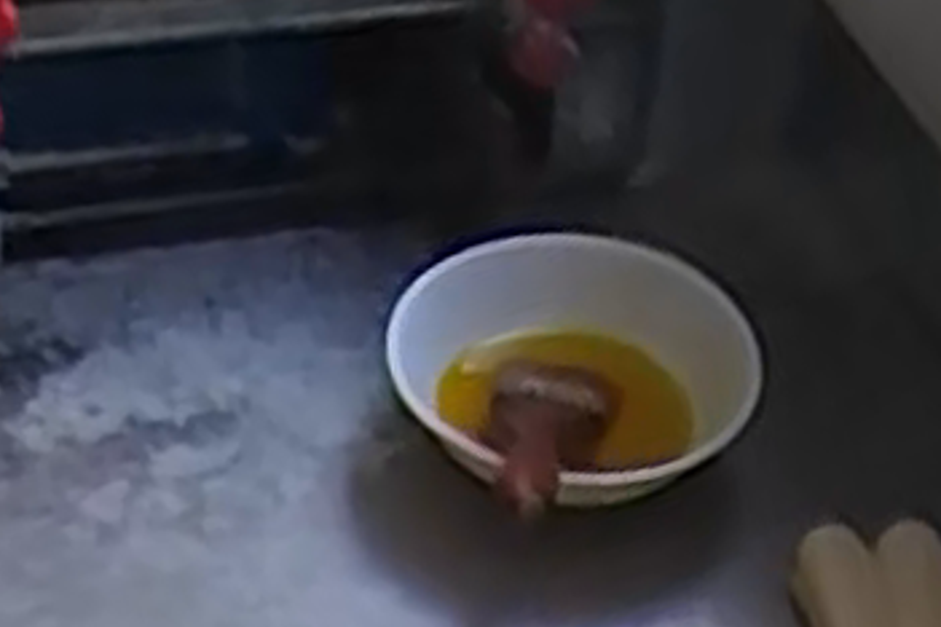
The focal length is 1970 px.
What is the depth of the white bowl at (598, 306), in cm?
80.7
